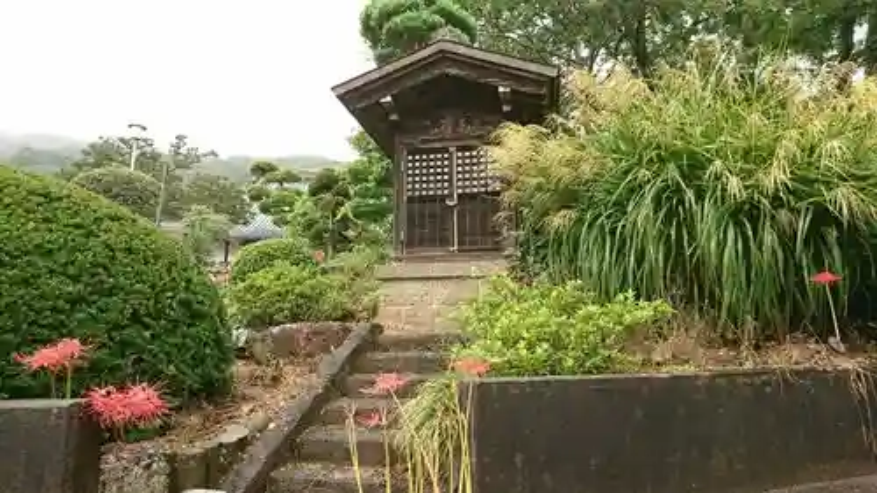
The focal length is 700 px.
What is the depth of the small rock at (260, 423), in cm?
403.1
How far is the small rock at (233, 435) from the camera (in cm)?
372.5
